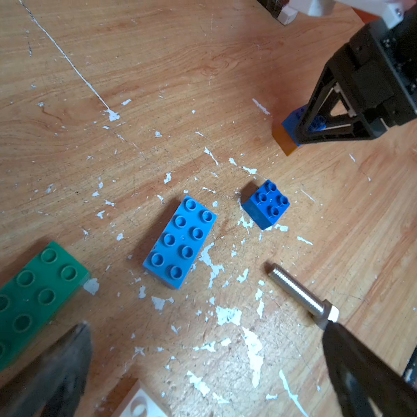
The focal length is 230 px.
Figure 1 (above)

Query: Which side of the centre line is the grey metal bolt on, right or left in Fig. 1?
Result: right
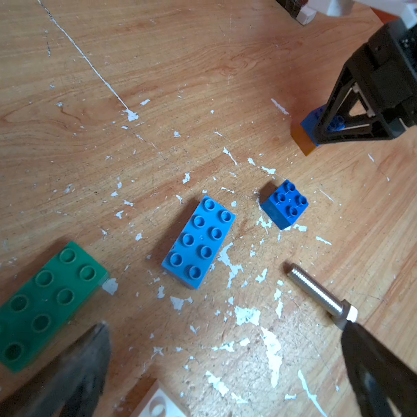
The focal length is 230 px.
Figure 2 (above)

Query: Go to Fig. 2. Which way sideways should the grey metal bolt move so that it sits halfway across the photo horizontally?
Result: left
